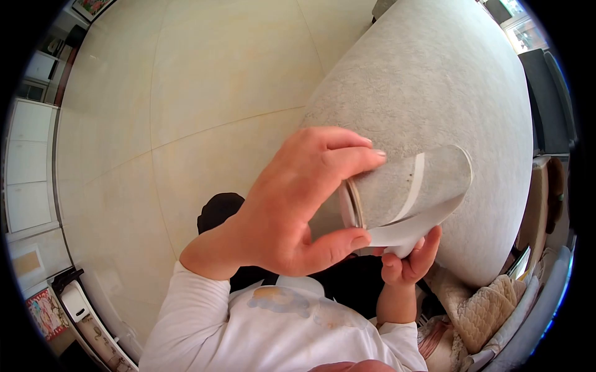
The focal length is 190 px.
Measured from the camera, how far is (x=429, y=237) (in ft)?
0.47

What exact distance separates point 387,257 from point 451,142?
26.8 cm

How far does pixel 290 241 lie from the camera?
118mm

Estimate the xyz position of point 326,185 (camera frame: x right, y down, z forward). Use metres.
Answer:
(0.020, 0.000, 0.107)

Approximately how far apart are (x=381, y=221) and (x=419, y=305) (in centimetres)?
89.1

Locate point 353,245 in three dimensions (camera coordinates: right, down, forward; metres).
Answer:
(0.041, 0.039, 0.117)

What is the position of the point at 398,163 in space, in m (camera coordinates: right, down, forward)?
(0.076, -0.016, 0.120)

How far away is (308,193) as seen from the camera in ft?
0.36

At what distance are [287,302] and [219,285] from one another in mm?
109

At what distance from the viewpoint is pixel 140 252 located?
640mm

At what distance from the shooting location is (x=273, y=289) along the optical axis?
0.989ft

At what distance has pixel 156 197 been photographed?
27.04 inches

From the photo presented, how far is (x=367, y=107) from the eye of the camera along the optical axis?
0.28 meters

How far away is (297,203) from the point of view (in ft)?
0.37

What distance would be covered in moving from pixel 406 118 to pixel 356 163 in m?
0.25

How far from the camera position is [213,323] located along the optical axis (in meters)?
0.18

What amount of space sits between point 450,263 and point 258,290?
1.587 ft

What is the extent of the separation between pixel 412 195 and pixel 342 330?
0.761 ft
